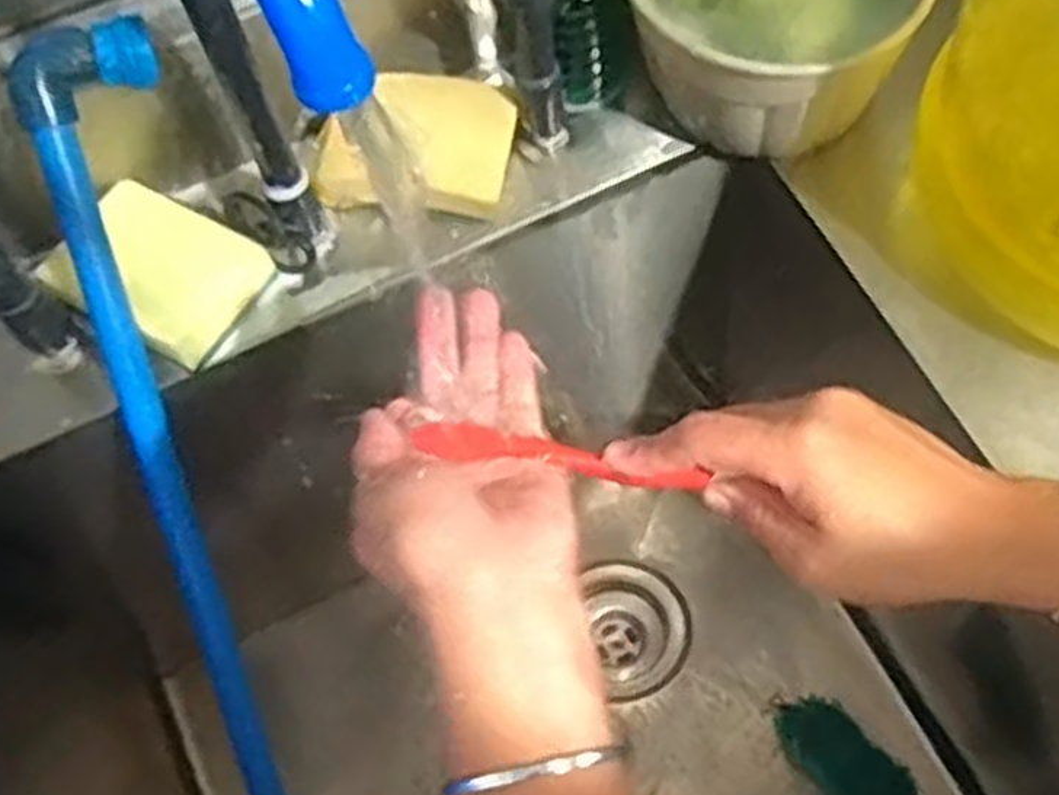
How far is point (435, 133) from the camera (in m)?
0.640
